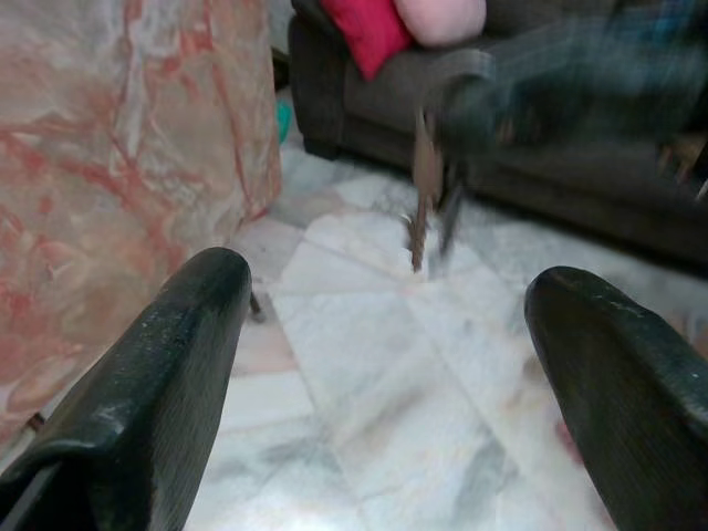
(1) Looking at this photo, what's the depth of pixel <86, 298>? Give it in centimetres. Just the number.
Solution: 64.2
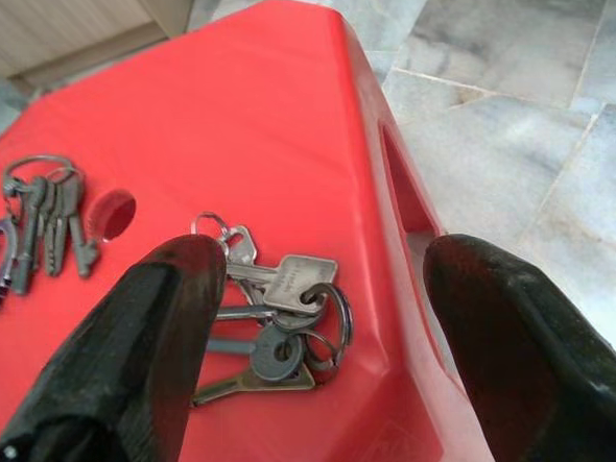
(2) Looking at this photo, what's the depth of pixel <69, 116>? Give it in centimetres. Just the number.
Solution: 26.3
